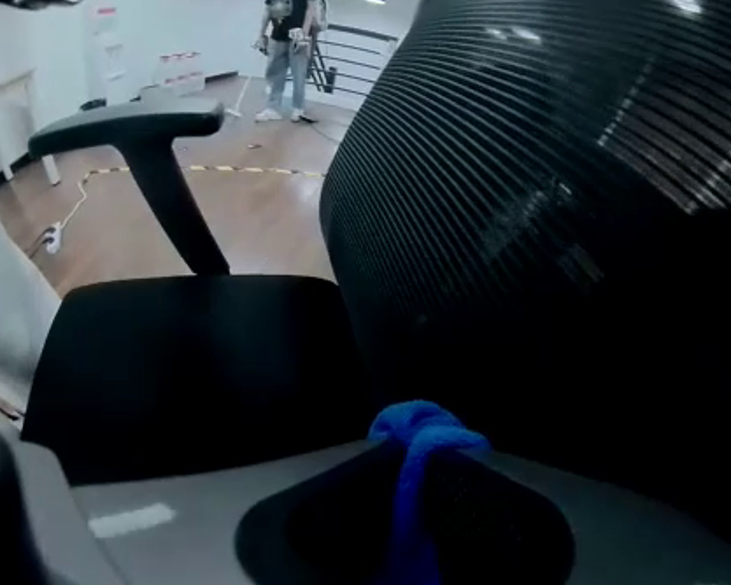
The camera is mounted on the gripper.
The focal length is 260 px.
How far is the spot at pixel x=295, y=144 from me, looking through this camera? Round it. Don't use digits.
Answer:
One hundred ninety-two centimetres
camera to the spot at pixel x=430, y=167 distance pls
Round it. Don't use digits.
Answer:
Fourteen centimetres
How much farther than the spot at pixel x=488, y=181 is the seat at x=183, y=363 from the camera? Round it. Don't use digits.
Answer:
Eighteen centimetres
Check if the spot at pixel x=421, y=212 is closer to camera than the spot at pixel x=212, y=314. True or false?
Answer:
True
